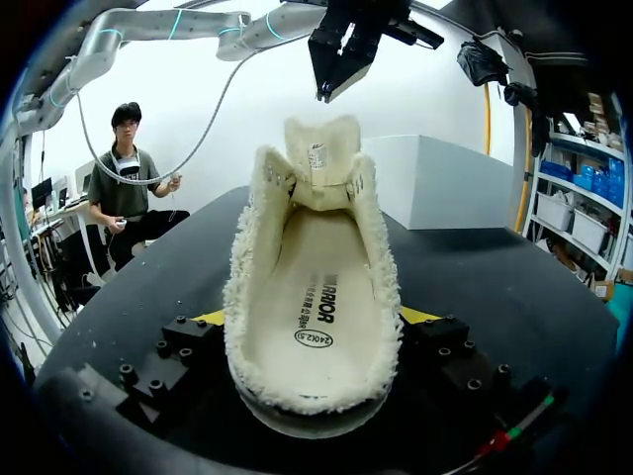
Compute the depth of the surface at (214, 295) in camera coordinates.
The range from the camera to the surface at (214, 295) is 143 mm.
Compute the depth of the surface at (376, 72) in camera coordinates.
The range from the camera to the surface at (376, 72) is 1143 mm.
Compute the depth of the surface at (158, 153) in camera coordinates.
The range from the camera to the surface at (158, 153) is 1301 mm.
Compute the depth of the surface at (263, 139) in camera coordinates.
The range from the camera to the surface at (263, 139) is 1354 mm.
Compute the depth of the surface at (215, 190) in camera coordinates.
The range from the camera to the surface at (215, 190) is 1488 mm.
